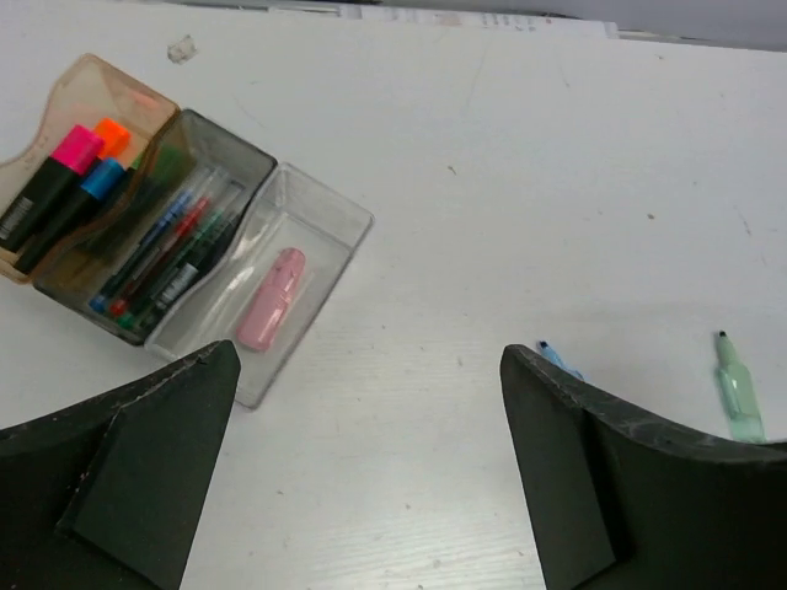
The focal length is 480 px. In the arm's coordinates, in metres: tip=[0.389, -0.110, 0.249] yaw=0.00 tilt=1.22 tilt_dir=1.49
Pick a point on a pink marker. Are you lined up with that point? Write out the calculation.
Pink marker: pixel (258, 328)
Where the gripper would land if it went straight down: (317, 418)
Error right in the picture ≈ -0.047 m
Error up in the picture ≈ 0.065 m
Picture right, in the arm's axes = (cos(yaw), sin(yaw)) = (cos(0.00), sin(0.00)) = (1.000, 0.000)
Picture up, in the arm's axes = (-sin(yaw), cos(yaw)) = (0.000, 1.000)
Move = error right · picture right + error up · picture up = -0.047 · (1.000, 0.000) + 0.065 · (0.000, 1.000) = (-0.047, 0.065) m
Goal = tip + move = (0.389, -0.110) + (-0.047, 0.065) = (0.342, -0.045) m
Length of the move = √((-0.047)² + 0.065²) = 0.080 m
Lined up (within 0.02 m)? 0.080 ≥ 0.02, so no
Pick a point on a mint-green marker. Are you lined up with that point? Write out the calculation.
Mint-green marker: pixel (733, 375)
Where the gripper would land if it went straight down: (317, 418)
Error right in the picture ≈ 0.368 m
Error up in the picture ≈ 0.040 m
Picture right, in the arm's axes = (cos(yaw), sin(yaw)) = (cos(0.00), sin(0.00)) = (1.000, 0.000)
Picture up, in the arm's axes = (-sin(yaw), cos(yaw)) = (0.000, 1.000)
Move = error right · picture right + error up · picture up = 0.368 · (1.000, 0.000) + 0.040 · (0.000, 1.000) = (0.368, 0.040) m
Goal = tip + move = (0.389, -0.110) + (0.368, 0.040) = (0.757, -0.070) m
Length of the move = √(0.368² + 0.040²) = 0.370 m
Lined up (within 0.02 m)? 0.370 ≥ 0.02, so no
